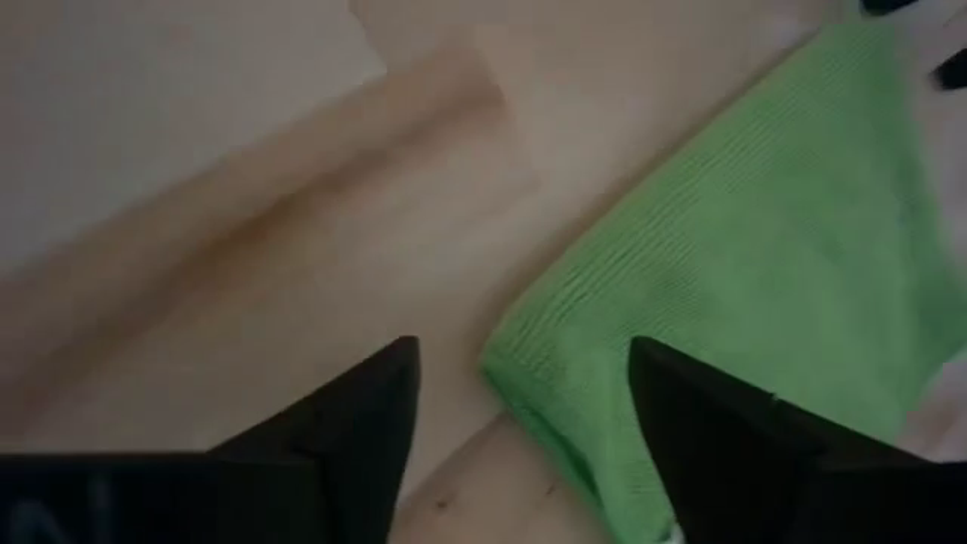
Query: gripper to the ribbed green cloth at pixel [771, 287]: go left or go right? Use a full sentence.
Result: With the gripper as reference, the ribbed green cloth at pixel [771, 287] sits to the right.
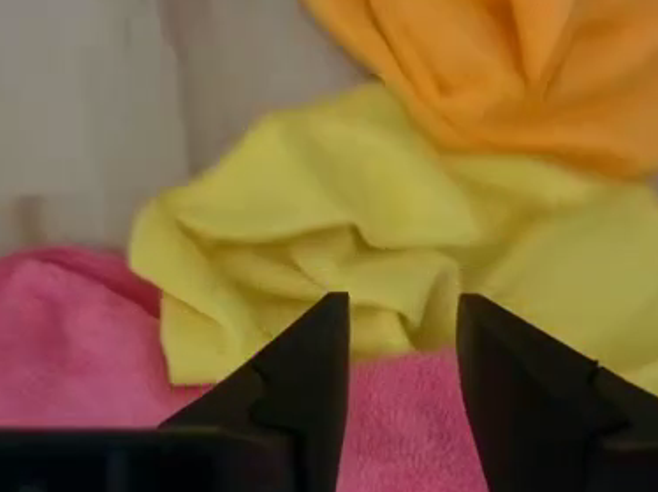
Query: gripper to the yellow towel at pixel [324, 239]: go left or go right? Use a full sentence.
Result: With the gripper as reference, the yellow towel at pixel [324, 239] sits to the left.
